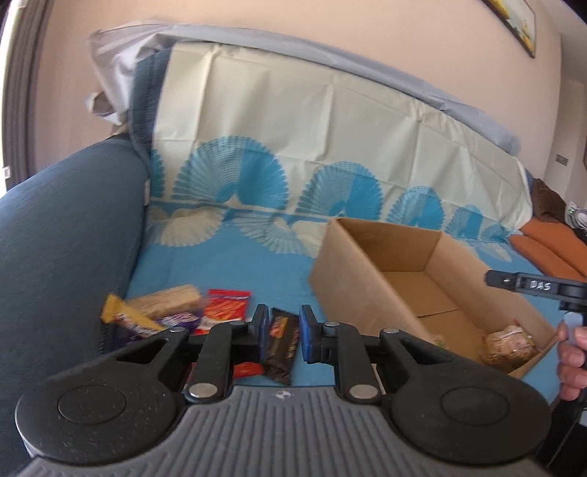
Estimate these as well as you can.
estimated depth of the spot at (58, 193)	228 millimetres.
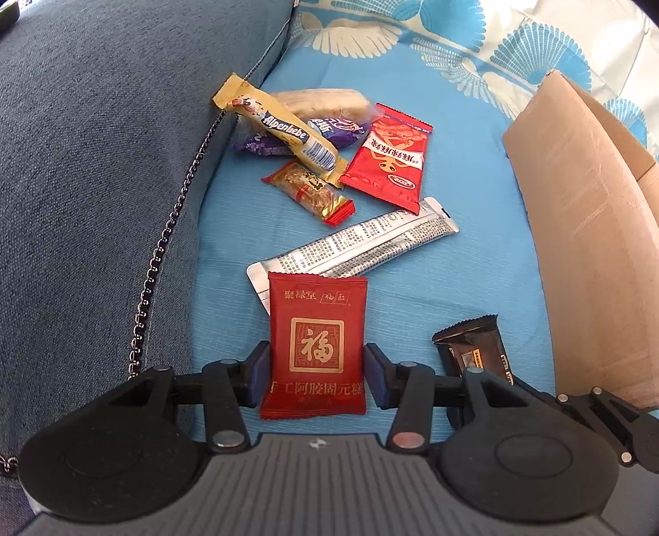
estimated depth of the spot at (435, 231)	217 millimetres.
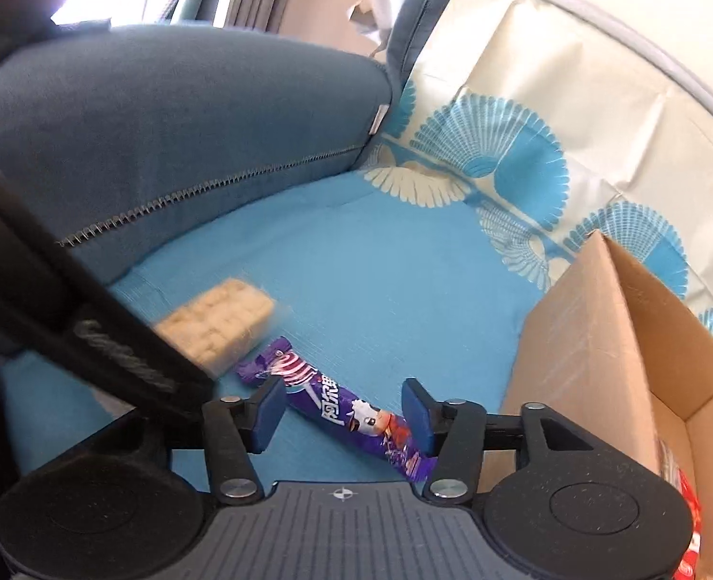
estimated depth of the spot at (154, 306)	210 millimetres.
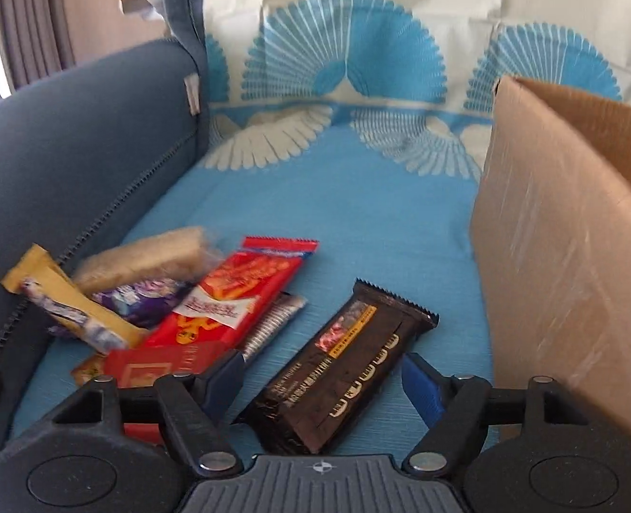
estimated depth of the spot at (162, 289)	209 millimetres.
